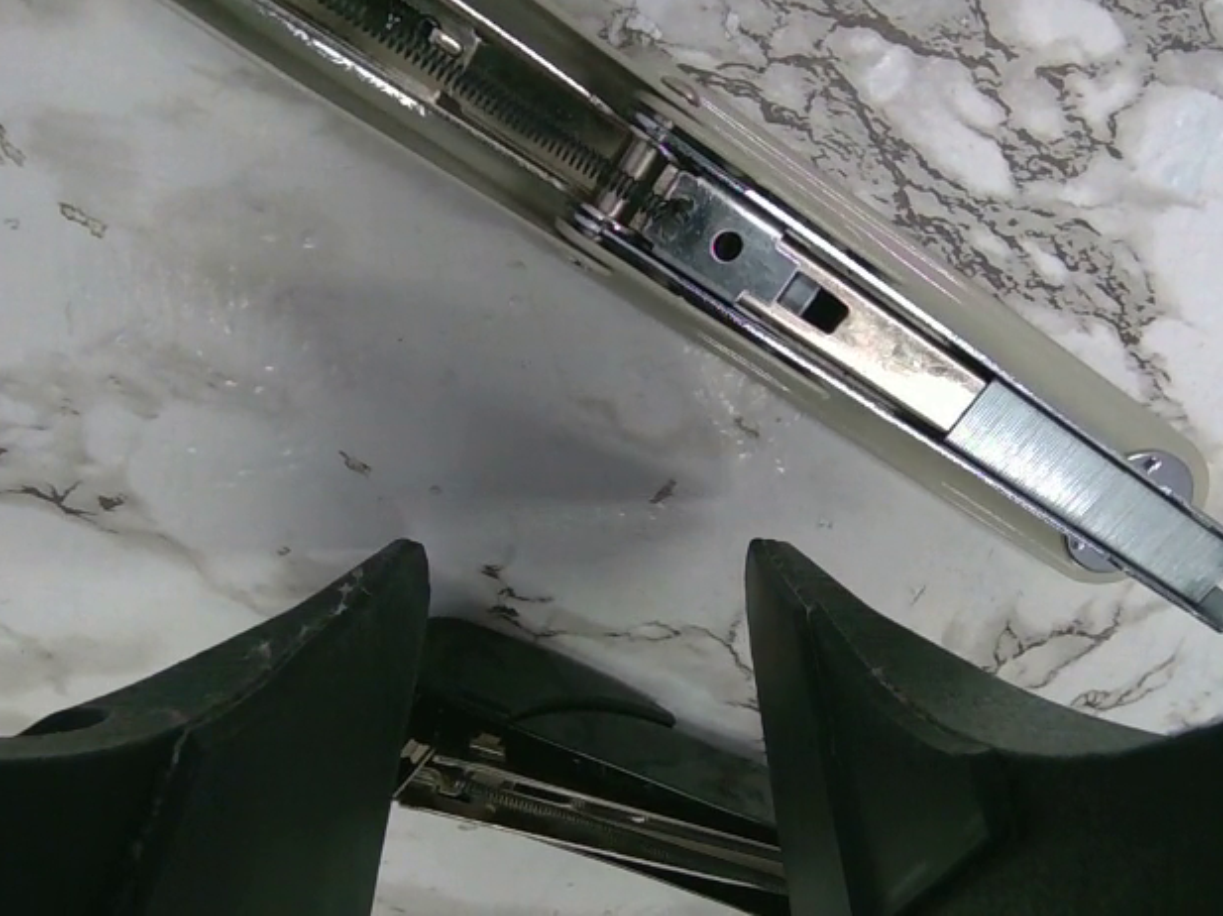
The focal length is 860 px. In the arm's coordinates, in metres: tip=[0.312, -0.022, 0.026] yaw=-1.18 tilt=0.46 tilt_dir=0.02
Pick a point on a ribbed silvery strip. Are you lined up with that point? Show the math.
Ribbed silvery strip: pixel (1005, 431)
Spot straight below the gripper: (579, 518)
Gap right in the image ≈ 0.064 m
Gap up in the image ≈ 0.026 m
Image right, in the arm's axes = (cos(yaw), sin(yaw)) = (cos(-1.18), sin(-1.18)) = (0.381, -0.925)
Image up, in the arm's axes = (-sin(yaw), cos(yaw)) = (0.925, 0.381)
Move = gap right * image right + gap up * image up = 0.064 * (0.381, -0.925) + 0.026 * (0.925, 0.381) = (0.048, -0.049) m
Goal = tip + move = (0.312, -0.022) + (0.048, -0.049) = (0.360, -0.071) m
Length of the move = sqrt(0.048^2 + (-0.049)^2) = 0.069 m
Lined up (within 0.02 m)? 0.069 >= 0.02, so no
